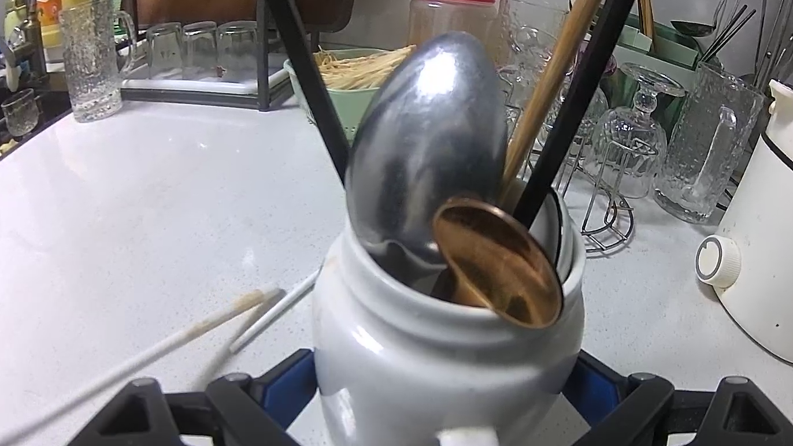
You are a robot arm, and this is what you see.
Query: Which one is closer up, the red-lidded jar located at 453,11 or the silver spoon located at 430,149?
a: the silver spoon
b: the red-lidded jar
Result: a
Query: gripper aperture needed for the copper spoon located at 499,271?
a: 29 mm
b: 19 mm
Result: b
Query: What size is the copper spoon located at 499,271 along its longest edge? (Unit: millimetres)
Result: 26 mm
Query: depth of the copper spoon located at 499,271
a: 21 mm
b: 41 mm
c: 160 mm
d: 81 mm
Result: d
